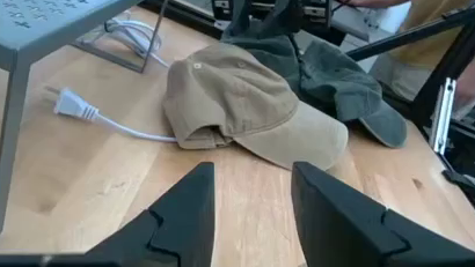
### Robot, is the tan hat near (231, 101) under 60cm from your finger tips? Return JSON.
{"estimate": true}

